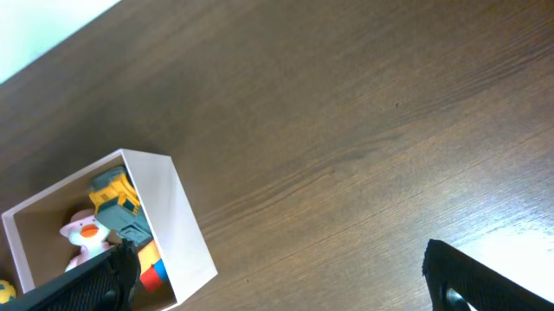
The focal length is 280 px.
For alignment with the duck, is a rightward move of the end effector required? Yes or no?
no

